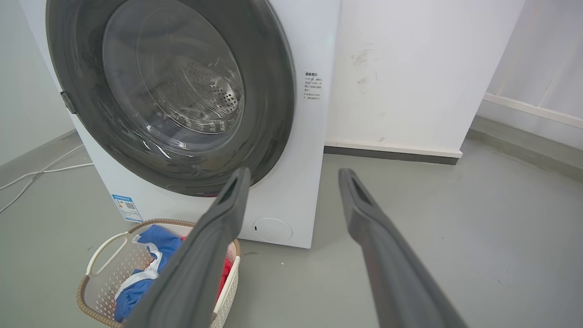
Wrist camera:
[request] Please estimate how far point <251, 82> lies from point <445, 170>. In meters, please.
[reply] approx 1.040 m
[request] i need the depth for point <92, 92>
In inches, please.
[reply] That's 18.0 in.
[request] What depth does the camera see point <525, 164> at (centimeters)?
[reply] About 108.1 cm.
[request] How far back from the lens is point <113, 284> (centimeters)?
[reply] 49.4 cm from the camera.
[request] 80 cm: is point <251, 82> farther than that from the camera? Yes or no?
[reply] No
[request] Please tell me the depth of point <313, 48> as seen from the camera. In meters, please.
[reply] Roughly 0.358 m from the viewpoint.
